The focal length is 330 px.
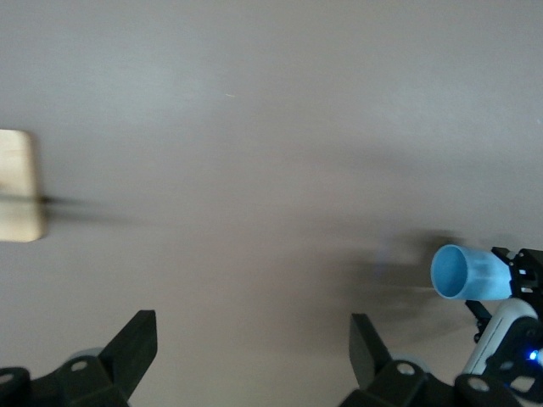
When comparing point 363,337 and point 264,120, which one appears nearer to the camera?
point 363,337

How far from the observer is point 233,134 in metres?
0.458

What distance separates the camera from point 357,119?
0.456m

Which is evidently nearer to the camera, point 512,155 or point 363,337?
point 363,337

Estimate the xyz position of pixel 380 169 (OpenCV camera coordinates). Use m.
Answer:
(0.154, -0.055, 0.475)

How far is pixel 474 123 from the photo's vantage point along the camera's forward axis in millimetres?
461

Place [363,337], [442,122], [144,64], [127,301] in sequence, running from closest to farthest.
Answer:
[363,337]
[144,64]
[442,122]
[127,301]

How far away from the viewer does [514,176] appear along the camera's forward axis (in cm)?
48.3

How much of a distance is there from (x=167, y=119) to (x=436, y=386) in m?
0.437

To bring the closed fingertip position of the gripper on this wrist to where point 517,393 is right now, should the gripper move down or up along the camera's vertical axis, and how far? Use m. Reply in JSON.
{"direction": "down", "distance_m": 0.118}

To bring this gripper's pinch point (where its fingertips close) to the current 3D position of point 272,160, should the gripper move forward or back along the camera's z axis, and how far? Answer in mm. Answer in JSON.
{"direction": "forward", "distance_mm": 304}

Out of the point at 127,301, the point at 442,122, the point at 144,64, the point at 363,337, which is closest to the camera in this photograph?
the point at 363,337

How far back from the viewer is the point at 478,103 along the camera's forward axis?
45.5cm

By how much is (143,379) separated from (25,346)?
0.198 meters

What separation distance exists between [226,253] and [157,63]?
0.282 m

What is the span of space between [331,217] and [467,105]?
245 millimetres

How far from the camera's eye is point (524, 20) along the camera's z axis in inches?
16.88

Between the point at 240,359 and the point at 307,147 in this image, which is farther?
the point at 240,359

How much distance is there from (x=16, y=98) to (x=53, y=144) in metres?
0.071

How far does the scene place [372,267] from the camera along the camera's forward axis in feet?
1.688

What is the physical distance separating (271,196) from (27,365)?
1.638 feet

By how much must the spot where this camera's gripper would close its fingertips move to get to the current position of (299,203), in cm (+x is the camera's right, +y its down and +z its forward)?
(4.8, -6.7, 32.1)

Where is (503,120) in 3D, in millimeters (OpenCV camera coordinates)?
(325, -122, 461)

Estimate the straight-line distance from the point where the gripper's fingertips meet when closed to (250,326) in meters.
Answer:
0.395

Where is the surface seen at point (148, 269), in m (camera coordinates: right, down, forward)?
(-0.194, 0.096, 0.507)

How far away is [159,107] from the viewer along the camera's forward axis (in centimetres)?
44.6

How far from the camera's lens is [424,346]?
55.4cm
